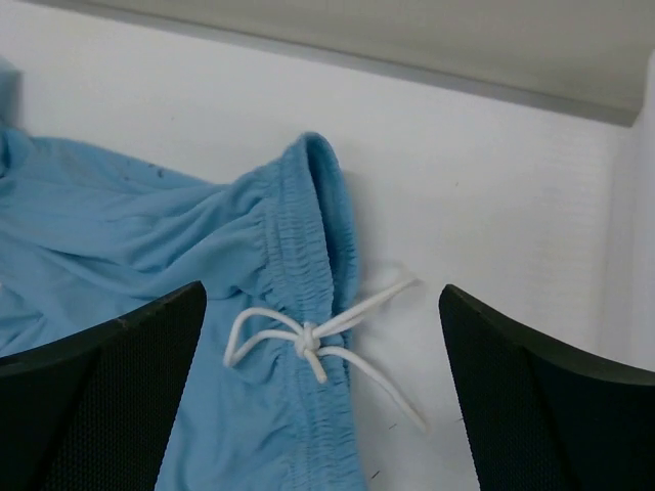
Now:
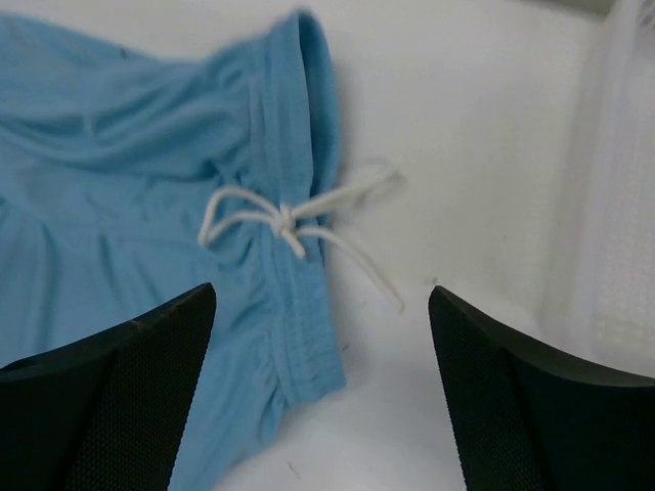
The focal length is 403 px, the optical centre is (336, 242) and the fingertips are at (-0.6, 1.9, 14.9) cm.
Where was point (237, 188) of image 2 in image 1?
[262, 308]
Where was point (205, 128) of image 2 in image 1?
[232, 252]
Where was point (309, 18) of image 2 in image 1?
[317, 141]
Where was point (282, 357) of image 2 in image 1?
out of view
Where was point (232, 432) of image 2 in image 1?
out of view
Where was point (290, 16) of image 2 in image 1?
[298, 143]
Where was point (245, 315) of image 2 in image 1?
[269, 439]
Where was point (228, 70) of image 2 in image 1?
[247, 197]
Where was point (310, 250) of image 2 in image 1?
[334, 371]
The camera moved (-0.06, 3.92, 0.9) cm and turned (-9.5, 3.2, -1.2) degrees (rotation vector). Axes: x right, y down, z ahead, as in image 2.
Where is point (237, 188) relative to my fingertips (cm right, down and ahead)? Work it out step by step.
Same point in image 1: (262, 308)
Lens distortion: small
Corrected for the turn = (262, 308) rotated by (9.5, -3.2, 1.2) degrees = (239, 239)
Parallax in y = 239 - 188 = 51 px
Pixels from centre = 239 - 242 = -3 px
Depth = (focal length * move down - pixels from centre * move ahead) / parallax = (403 * 3.92 - (-3) * 0.9) / 51 = (1579.76 - (-2.7)) / 51 = 1582.46 / 51 = 31.0 cm
Right of the camera = (x - centre x) * depth / focal length = (237 - 336) * 31.0 / 403 = -7.6 cm
Down from the camera = (y - centre y) * depth / focal length = (188 - 242) * 31.0 / 403 = -4.2 cm
Offset = (right, down, depth) - fingertips = (-7.6, -4.2, 31.0) - (-0.6, 1.9, 14.9) = (-7.0, -6.1, 16.1) cm
Between the fingers? no
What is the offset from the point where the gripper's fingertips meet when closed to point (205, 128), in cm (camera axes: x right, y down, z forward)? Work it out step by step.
Same point in image 1: (232, 252)
Lens distortion: small
Corrected for the turn = (232, 252) rotated by (9.5, -3.2, 1.2) degrees = (207, 182)
Parallax in y = 182 - 128 = 54 px
Pixels from centre = 182 - 242 = -60 px
Depth = (focal length * move down - pixels from centre * move ahead) / parallax = (403 * 3.92 - (-60) * 0.9) / 54 = (1579.76 - (-54)) / 54 = 1633.76 / 54 = 30.3 cm
Right of the camera = (x - centre x) * depth / focal length = (205 - 336) * 30.3 / 403 = -9.8 cm
Down from the camera = (y - centre y) * depth / focal length = (128 - 242) * 30.3 / 403 = -8.6 cm
Offset = (right, down, depth) - fingertips = (-9.8, -8.6, 30.3) - (-0.6, 1.9, 14.9) = (-9.2, -10.5, 15.4) cm
Between the fingers? no
